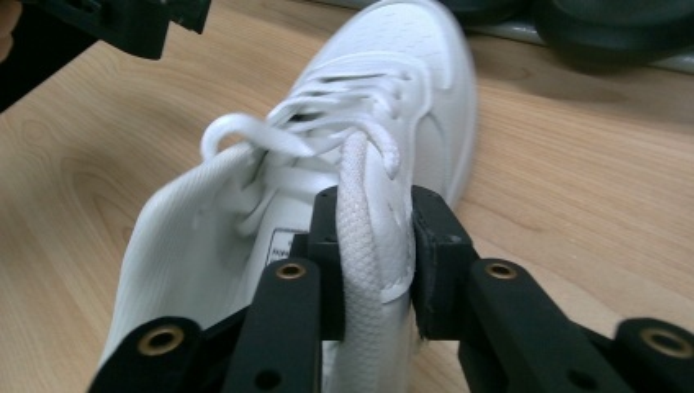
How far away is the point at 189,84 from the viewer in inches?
11.85

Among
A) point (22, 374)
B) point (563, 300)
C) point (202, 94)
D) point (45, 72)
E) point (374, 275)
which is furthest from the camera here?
point (45, 72)

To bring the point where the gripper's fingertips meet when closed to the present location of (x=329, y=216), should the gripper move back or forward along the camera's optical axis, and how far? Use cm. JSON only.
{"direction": "back", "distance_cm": 2.2}

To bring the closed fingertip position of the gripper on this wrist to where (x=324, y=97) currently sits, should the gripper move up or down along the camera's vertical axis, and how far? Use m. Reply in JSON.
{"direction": "up", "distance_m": 0.047}

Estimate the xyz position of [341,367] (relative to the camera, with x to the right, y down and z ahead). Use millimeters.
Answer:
(-1, 40, 83)

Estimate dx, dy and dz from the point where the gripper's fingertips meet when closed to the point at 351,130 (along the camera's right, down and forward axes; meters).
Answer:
(-0.007, -0.029, 0.011)

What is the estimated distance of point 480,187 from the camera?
7.19 inches

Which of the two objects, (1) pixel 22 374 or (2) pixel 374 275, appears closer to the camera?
(2) pixel 374 275

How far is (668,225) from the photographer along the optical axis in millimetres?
151

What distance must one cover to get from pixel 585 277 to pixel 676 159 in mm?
76

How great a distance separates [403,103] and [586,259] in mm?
104

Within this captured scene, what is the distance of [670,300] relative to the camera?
137 millimetres

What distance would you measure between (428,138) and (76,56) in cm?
44.8

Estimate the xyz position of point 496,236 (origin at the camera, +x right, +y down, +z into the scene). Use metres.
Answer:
(0.071, 0.019, 0.167)

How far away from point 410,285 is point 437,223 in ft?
0.053

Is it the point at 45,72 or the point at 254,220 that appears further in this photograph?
the point at 45,72

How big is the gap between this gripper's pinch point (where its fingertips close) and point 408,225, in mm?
23

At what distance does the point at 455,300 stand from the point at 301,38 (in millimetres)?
272

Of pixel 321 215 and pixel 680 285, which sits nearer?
pixel 321 215

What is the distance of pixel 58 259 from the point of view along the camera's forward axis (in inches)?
9.10

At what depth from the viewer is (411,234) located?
0.089m

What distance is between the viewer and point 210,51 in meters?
0.320

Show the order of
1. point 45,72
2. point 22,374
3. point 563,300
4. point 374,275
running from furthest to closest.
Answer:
point 45,72, point 22,374, point 563,300, point 374,275

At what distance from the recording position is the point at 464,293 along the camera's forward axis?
7.6cm

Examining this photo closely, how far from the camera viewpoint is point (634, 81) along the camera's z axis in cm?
19.3

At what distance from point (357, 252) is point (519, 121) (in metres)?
0.160

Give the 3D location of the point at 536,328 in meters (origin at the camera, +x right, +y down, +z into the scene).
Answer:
(0.030, 0.021, 0.056)
